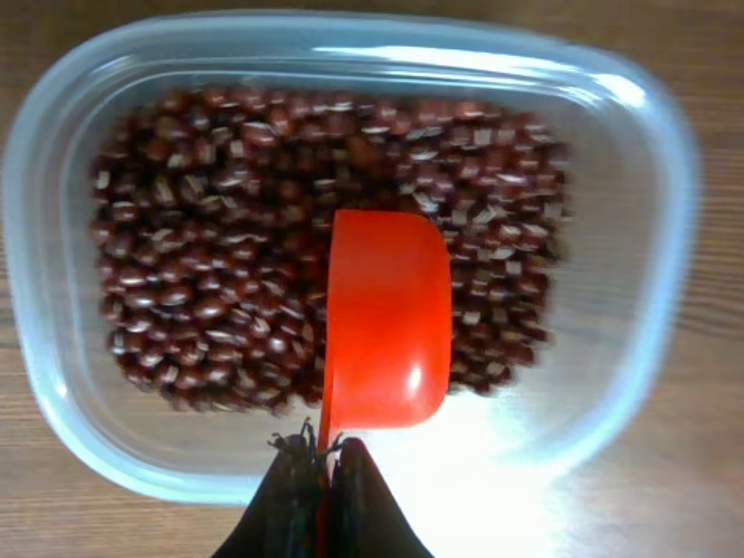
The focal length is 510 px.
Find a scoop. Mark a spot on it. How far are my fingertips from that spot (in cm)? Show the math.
Where the fingertips would meet: pixel (331, 462), depth ≈ 9.5 cm
Scoop: pixel (389, 258), depth ≈ 11.6 cm
Forward = object depth − fingertip depth = 11.6 − 9.5 = 2.1 cm
Right of the fingertips ≈ 1.3 cm
Down from the fingertips ≈ -3.9 cm
Distance = √(forward² + right² + down²) = √(2.1² + 1.3² + (-3.9)²) = 4.6 cm
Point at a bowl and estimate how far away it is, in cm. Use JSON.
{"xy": [513, 436], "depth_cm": 22.8}
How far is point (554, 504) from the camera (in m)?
0.243
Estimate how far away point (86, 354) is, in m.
0.193
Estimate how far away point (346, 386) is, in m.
0.107
